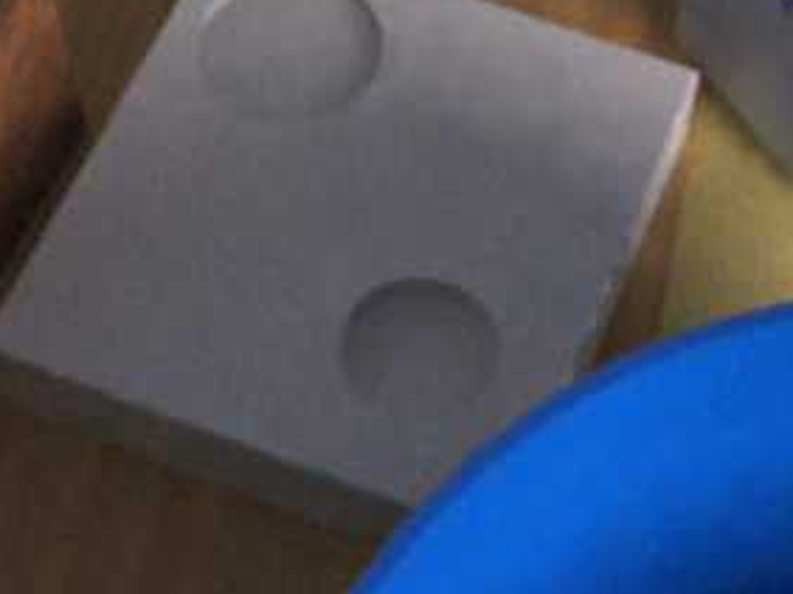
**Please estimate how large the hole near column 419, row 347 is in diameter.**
2.4 cm

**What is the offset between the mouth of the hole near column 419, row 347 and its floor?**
0.6 cm

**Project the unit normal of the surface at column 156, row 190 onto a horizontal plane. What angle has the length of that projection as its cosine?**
90 degrees

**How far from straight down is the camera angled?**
29 degrees

